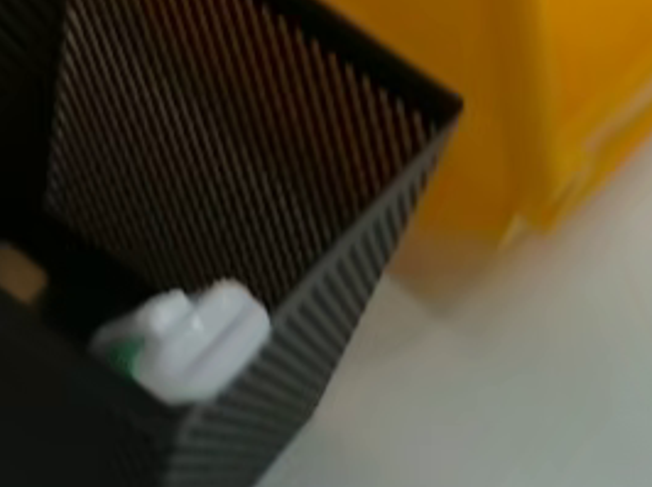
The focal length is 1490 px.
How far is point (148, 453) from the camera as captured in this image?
0.658ft

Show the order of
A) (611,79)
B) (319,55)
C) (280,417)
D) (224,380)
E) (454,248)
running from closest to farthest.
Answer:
(224,380) < (319,55) < (280,417) < (611,79) < (454,248)

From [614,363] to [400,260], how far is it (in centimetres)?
5.5

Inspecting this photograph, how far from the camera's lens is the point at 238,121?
25.9 cm

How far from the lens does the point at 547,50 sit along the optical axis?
0.898 ft

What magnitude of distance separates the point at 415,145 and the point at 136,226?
81 millimetres

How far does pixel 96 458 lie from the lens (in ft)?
0.691

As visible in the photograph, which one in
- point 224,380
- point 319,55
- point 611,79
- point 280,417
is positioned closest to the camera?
point 224,380

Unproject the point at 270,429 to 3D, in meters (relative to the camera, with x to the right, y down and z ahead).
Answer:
(-0.010, 0.034, 0.271)

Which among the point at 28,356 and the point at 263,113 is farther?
the point at 263,113

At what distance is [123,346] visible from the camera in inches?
7.57

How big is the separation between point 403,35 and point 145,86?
0.056 m

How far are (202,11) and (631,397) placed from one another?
0.145 meters

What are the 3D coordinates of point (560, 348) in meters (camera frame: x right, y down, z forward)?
(0.053, 0.024, 0.338)

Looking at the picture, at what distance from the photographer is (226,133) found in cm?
26.3

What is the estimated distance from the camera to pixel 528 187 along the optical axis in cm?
29.3

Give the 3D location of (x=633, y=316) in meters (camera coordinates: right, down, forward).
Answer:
(0.072, 0.017, 0.348)

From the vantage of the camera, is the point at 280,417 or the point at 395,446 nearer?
the point at 280,417

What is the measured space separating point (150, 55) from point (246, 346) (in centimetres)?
9.2

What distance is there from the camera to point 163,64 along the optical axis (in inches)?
10.25

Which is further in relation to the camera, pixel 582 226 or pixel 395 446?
pixel 582 226

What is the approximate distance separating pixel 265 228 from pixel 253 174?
1.3cm

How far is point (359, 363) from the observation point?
325 mm
